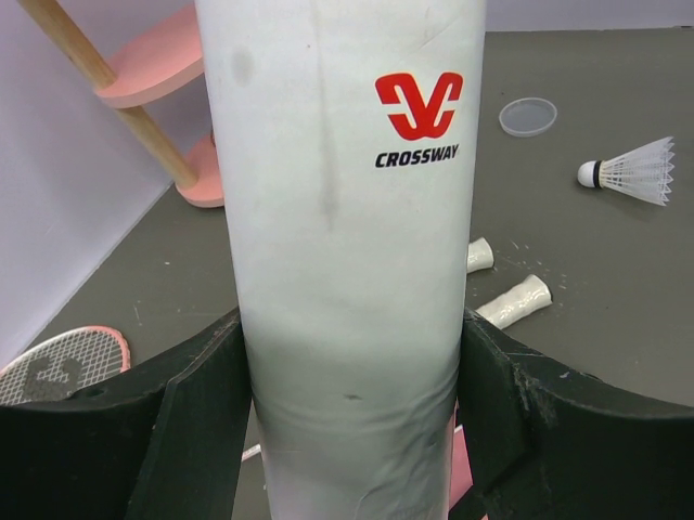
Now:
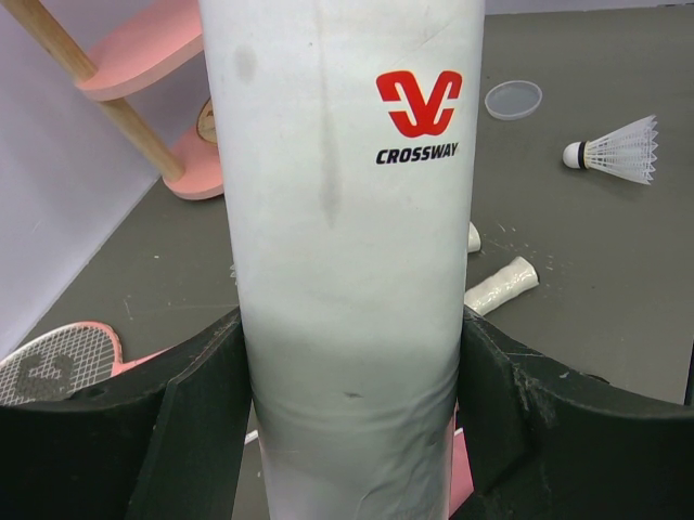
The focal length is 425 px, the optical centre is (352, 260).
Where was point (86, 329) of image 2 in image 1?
[95, 334]
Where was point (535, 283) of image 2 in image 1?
[548, 302]
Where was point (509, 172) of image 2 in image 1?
[522, 189]
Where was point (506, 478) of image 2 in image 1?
on the gripper
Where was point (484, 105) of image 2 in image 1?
[498, 121]
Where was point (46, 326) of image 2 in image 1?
[55, 329]
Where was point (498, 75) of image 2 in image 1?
[512, 91]
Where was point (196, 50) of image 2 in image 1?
hidden
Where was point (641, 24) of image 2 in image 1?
[657, 44]
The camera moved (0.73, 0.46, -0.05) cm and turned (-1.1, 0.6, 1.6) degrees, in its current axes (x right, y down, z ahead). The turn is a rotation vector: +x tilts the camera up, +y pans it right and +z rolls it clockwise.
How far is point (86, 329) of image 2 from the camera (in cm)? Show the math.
Same point in image 1: (95, 334)
Lens distortion: small
With the camera's turn undone = (95, 334) rotated by (1.1, -0.6, -1.6) degrees = (92, 333)
Disparity in x = 92 − 86 = 6 px, too small to triangulate
Depth by eye ≈ 52.9 cm
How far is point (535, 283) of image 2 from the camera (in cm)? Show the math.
Same point in image 1: (548, 302)
Lens distortion: small
With the camera's turn undone = (548, 302) rotated by (1.1, -0.6, -1.6) degrees = (543, 288)
Disparity in x = 543 − 535 = 8 px, too small to triangulate
Depth by eye ≈ 37.3 cm
